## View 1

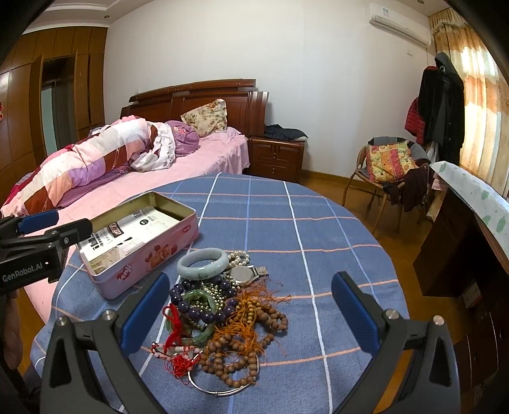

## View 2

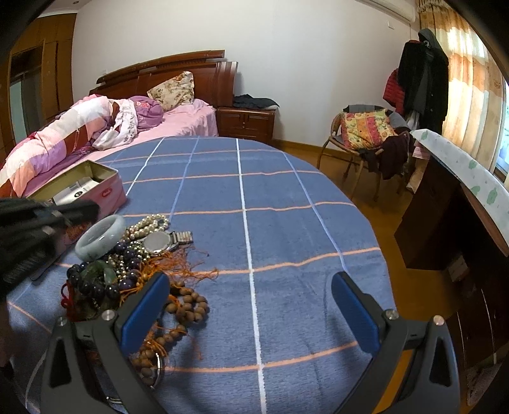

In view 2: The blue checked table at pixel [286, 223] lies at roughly 0.224 metres from the camera.
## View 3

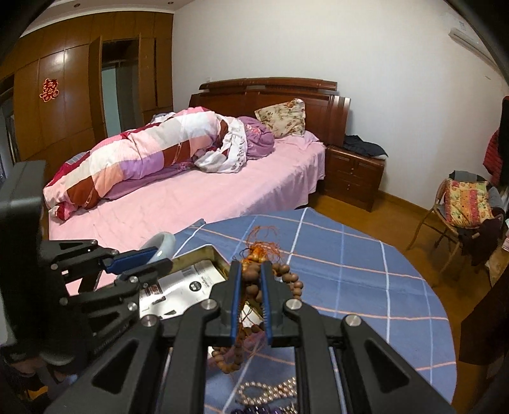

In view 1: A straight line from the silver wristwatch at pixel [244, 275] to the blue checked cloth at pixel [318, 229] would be 0.174 metres long.
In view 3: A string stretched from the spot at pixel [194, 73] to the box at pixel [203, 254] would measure 2.988 metres.
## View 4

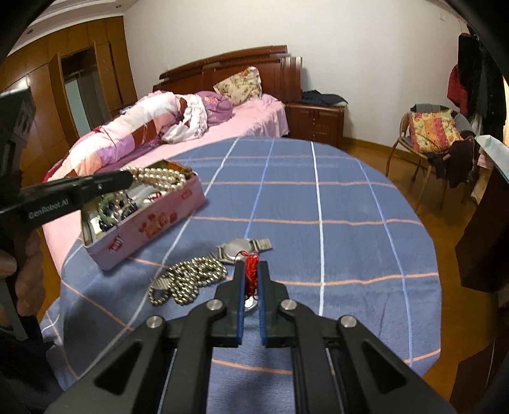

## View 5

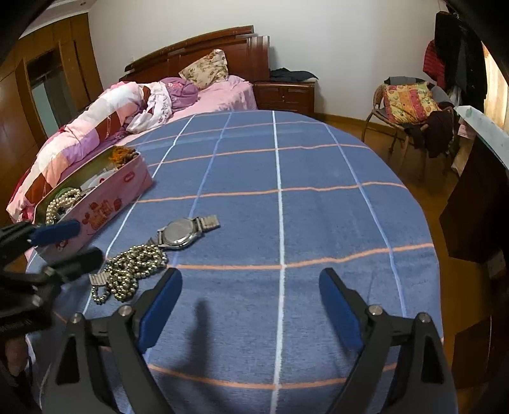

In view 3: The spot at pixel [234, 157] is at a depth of 1.008 metres.
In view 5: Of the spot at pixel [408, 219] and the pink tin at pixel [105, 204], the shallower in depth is the spot at pixel [408, 219].
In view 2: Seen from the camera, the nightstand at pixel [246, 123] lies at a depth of 1.598 metres.
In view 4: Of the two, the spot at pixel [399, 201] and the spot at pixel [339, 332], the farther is the spot at pixel [399, 201].
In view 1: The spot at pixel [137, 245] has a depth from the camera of 0.295 metres.
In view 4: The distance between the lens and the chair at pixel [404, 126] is 0.943 metres.
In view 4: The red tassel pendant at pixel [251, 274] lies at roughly 0.116 metres from the camera.
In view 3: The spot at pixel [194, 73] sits 2.209 metres from the camera.
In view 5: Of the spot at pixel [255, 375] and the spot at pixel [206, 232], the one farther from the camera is the spot at pixel [206, 232].
